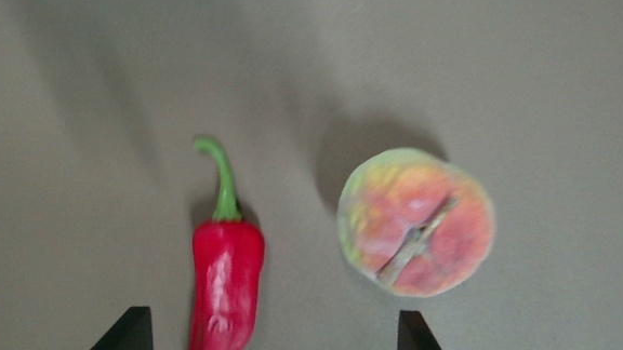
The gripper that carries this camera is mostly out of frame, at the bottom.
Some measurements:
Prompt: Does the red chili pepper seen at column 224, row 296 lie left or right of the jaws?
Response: left

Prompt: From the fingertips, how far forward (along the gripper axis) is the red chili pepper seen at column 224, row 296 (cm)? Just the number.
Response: 6.4

